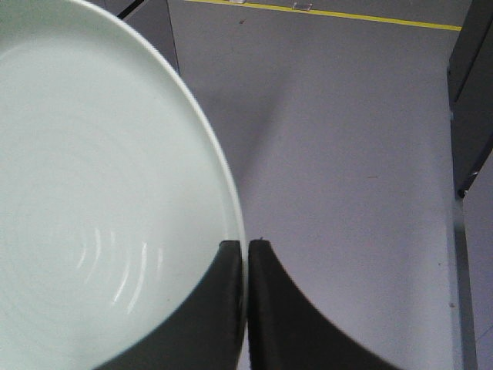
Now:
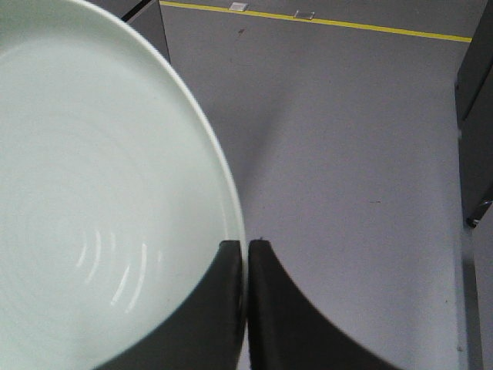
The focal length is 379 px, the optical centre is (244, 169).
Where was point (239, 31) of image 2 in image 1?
[240, 22]
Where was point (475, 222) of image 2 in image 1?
[465, 192]
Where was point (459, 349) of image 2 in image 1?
[451, 305]
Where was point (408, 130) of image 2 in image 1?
[403, 112]
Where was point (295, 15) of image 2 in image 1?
[293, 7]
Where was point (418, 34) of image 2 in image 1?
[412, 23]
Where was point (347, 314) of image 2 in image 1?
[347, 277]
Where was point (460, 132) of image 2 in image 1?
[452, 113]
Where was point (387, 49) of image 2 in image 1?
[382, 38]
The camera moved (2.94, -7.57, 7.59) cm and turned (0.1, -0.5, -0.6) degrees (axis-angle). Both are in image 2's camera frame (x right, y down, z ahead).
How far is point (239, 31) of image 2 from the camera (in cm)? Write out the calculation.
In image 1: (240, 22)
Lens distortion: small
Corrected for the turn = (240, 22) rotated by (-0.1, 0.5, 0.6) degrees = (245, 23)
Parallax in y = 23 − 31 = -8 px, too small to triangulate
Depth by eye ≈ 224.3 cm
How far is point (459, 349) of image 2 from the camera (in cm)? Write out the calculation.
In image 1: (451, 305)
Lens distortion: small
Corrected for the turn = (451, 305) rotated by (-0.1, 0.5, 0.6) degrees = (454, 309)
Parallax in y = 309 − 349 = -40 px
Pixels from centre = 309 − 169 = 140 px
Depth = (focal length × move down − pixels from centre × move ahead) / parallax = (379 × (-7.57) − 140 × 7.59) / (-40) = (-2869.03 − 1062.6) / (-40) = -3931.63 / (-40) = 98.3 cm
